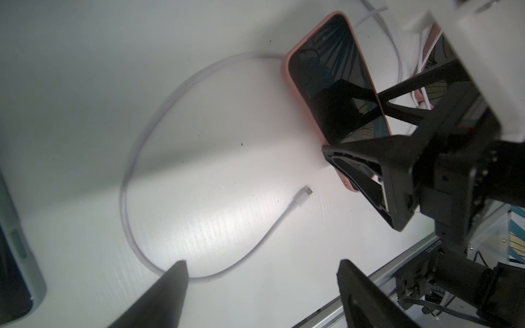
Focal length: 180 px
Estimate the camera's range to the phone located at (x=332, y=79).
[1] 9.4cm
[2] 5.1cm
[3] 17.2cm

3

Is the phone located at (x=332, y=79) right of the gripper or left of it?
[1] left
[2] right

2

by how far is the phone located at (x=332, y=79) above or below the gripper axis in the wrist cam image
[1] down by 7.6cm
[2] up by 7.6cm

2

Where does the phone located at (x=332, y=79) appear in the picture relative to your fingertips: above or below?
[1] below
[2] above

2

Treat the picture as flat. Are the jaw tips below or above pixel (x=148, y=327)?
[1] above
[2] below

1

